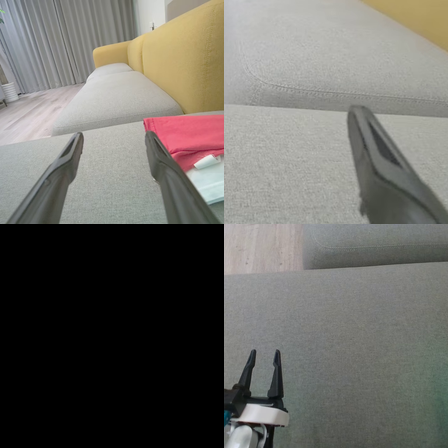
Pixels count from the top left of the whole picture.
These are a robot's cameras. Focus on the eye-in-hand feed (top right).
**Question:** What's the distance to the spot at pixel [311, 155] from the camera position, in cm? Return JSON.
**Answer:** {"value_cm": 34.6}

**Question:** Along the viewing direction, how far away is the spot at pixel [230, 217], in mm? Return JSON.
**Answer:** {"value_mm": 250}

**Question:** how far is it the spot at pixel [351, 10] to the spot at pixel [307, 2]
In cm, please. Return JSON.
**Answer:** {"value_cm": 13.5}

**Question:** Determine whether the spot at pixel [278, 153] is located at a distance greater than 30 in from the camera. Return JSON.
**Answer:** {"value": false}

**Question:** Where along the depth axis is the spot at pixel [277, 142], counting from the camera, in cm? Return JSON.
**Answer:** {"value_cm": 35.5}

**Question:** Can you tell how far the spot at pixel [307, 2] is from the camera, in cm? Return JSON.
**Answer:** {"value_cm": 109.7}

